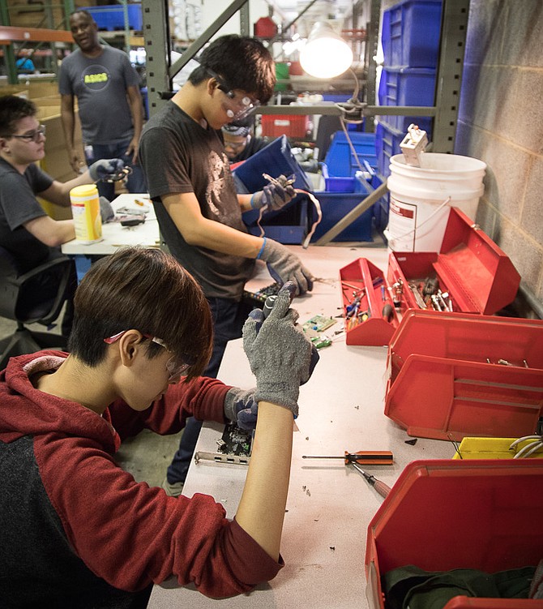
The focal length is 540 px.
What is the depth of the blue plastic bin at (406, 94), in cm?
231.8
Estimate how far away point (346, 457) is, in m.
1.003
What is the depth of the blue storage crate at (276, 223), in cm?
215.2
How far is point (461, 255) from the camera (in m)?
1.472
